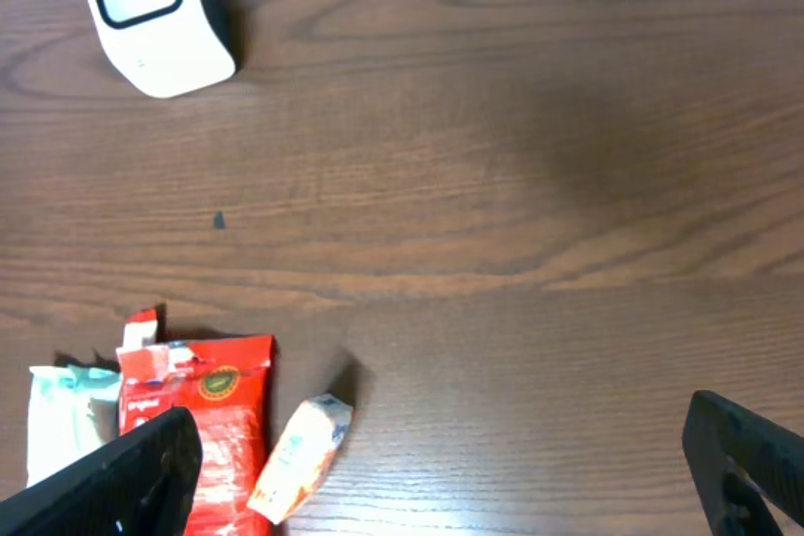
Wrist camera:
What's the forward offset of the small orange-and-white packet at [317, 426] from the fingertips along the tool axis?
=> Approx. 16.2 cm.
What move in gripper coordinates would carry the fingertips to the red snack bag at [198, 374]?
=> The fingertips will meet the red snack bag at [198, 374] after a gripper-frame move of 17.1 cm left, 14.8 cm down and 21.5 cm forward.
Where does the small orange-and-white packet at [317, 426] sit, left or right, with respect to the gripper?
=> left
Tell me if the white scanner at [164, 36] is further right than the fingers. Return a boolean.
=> false
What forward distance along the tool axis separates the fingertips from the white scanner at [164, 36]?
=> About 34.0 cm along the axis.
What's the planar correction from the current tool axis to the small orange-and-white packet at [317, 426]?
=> In the gripper's frame, pointing the fingers straight at the small orange-and-white packet at [317, 426] calls for a shift of 7.2 cm left and 14.7 cm down.
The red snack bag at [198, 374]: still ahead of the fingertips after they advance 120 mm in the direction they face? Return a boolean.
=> true
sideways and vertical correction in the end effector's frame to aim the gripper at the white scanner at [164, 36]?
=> In gripper coordinates, pointing the fingers straight at the white scanner at [164, 36] calls for a shift of 20.9 cm left and 7.9 cm up.
